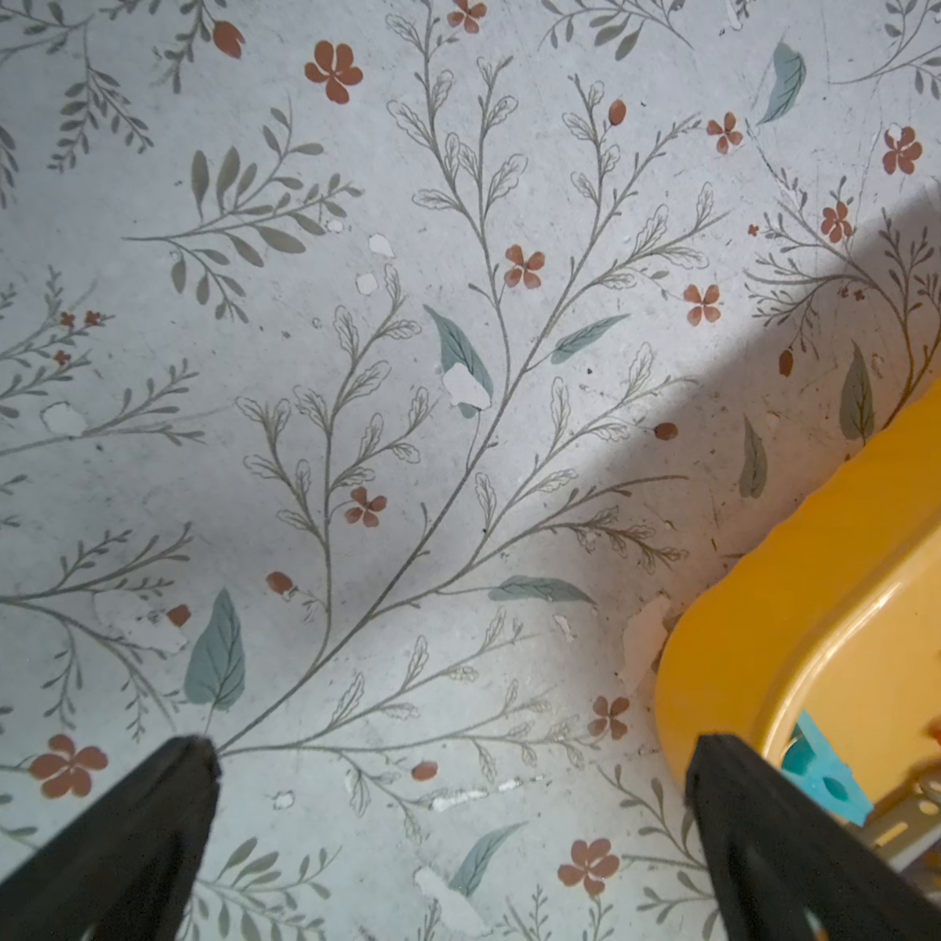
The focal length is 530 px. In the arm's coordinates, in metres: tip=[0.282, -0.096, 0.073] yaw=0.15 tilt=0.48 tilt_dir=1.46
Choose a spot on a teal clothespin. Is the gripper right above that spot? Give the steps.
Teal clothespin: pixel (814, 766)
Going straight down, the gripper lands at: (449, 631)
Offset right in the image ≈ 0.115 m
Offset up in the image ≈ -0.041 m
Image right, in the arm's axes = (cos(yaw), sin(yaw)) = (cos(0.15), sin(0.15)) = (0.989, 0.149)
Image up, in the arm's axes = (-sin(yaw), cos(yaw)) = (-0.149, 0.989)
Move = offset right · image right + offset up · image up = 0.115 · (0.989, 0.149) + (-0.041) · (-0.149, 0.989) = (0.120, -0.023) m
Goal = tip + move = (0.282, -0.096) + (0.120, -0.023) = (0.402, -0.119) m
Distance to move = √(0.120² + (-0.023)²) = 0.122 m
Lined up (within 0.02 m)? 0.122 ≥ 0.02, so no
